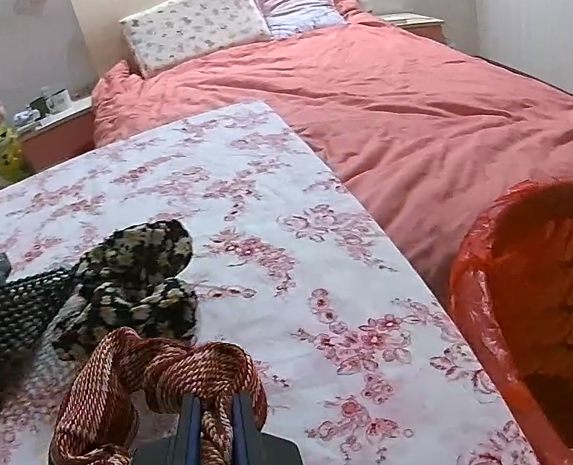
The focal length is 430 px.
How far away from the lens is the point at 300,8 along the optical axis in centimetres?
207.8

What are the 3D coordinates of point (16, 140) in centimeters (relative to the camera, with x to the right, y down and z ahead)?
(-137.2, -54.0, 189.0)

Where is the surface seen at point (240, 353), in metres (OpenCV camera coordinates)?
(-0.014, 0.038, 0.130)

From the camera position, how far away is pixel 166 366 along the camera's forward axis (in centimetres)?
13.3

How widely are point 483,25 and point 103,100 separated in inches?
104.50

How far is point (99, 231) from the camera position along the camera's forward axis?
30.7cm

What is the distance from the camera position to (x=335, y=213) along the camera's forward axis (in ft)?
0.904

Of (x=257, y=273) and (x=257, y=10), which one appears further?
(x=257, y=10)

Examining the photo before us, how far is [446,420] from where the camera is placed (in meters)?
0.150

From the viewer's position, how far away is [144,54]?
6.129 ft

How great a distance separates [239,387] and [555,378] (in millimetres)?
398

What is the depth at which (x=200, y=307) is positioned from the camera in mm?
222

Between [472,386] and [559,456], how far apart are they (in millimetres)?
51

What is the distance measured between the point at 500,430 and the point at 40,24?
97.70 inches

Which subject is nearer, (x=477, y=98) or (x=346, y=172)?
(x=346, y=172)

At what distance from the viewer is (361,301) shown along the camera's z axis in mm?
209

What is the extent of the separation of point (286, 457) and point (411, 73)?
1.466m

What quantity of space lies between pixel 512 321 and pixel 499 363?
0.156 metres

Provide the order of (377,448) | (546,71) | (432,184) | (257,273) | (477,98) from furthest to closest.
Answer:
(546,71)
(477,98)
(432,184)
(257,273)
(377,448)

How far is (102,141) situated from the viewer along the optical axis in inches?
55.33

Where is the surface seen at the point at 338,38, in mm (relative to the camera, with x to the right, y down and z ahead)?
(268, -919, 1874)

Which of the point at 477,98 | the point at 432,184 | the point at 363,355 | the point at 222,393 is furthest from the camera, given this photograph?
the point at 477,98
